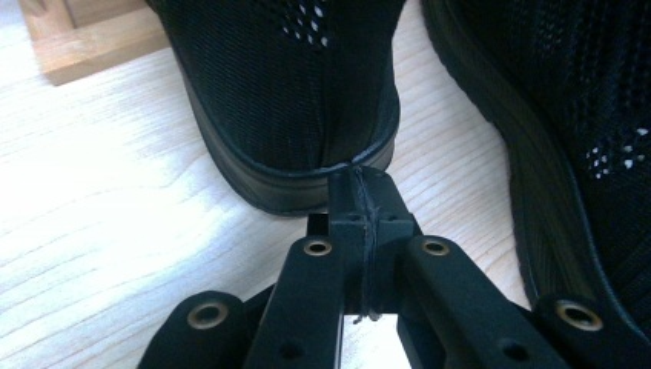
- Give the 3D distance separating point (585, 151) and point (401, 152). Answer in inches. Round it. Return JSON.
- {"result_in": 3}
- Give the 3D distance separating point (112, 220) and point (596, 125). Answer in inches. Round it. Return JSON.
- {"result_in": 8}
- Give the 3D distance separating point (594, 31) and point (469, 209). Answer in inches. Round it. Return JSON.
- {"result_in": 3}
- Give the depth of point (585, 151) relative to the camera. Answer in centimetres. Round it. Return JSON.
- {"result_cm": 12}
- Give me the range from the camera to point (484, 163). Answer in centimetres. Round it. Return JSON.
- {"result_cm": 17}
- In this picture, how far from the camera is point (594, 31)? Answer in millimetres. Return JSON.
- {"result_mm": 116}
